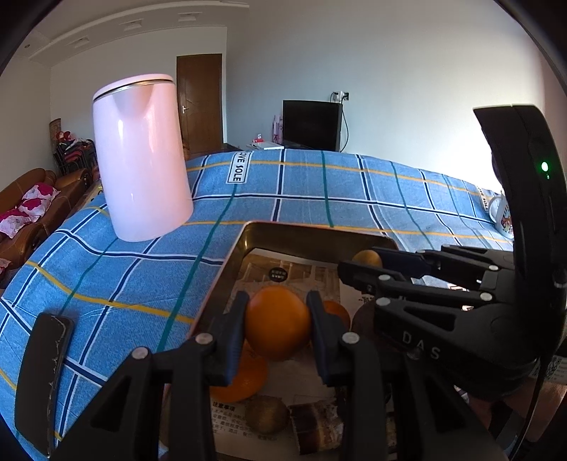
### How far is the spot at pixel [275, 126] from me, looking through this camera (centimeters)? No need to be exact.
219 centimeters.

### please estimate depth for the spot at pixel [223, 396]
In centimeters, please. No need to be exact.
10 centimeters.

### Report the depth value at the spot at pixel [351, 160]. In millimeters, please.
392 millimeters.

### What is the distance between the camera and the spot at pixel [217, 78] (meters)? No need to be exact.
3.20 meters.

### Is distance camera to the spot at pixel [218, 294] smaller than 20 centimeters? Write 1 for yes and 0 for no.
1

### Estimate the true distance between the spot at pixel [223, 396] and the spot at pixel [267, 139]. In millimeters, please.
2944 millimeters.

